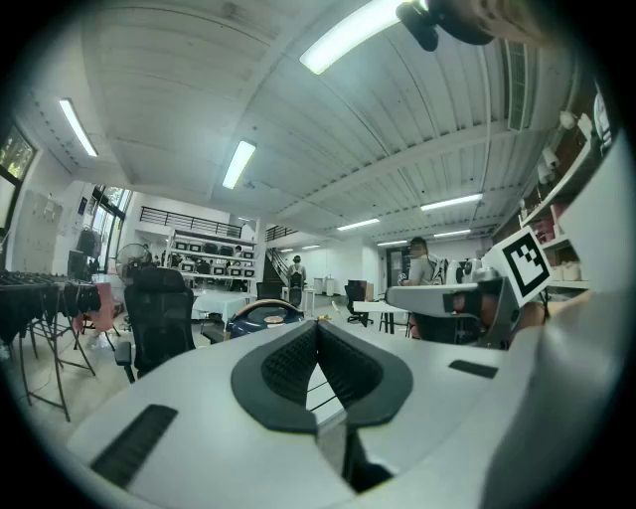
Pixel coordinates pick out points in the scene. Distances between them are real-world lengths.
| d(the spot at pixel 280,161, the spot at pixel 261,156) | 30 cm |
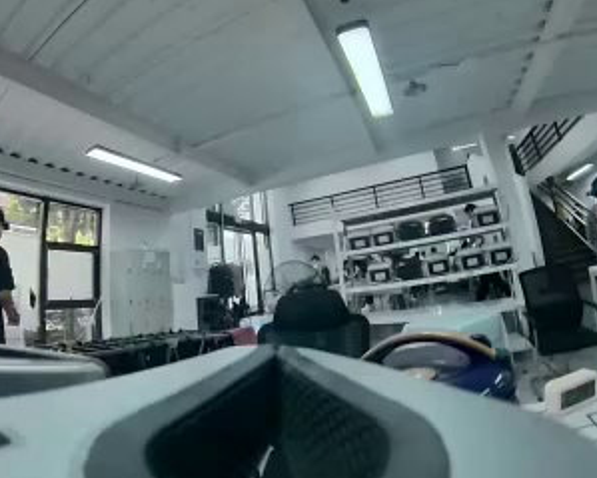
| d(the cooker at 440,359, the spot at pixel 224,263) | 515 cm |
